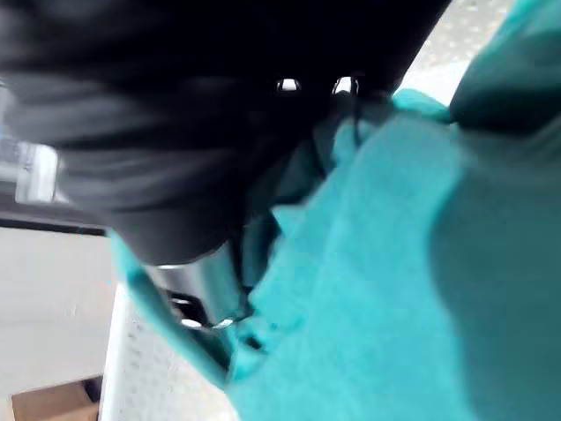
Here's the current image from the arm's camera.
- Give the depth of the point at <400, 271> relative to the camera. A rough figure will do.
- 6 cm
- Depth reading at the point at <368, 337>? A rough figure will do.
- 6 cm
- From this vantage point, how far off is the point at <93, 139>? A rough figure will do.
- 5 cm
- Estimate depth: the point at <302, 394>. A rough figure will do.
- 7 cm
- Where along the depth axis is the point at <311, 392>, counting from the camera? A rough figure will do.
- 7 cm
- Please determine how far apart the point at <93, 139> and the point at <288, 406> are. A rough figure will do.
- 8 cm
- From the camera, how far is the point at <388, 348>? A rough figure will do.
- 6 cm
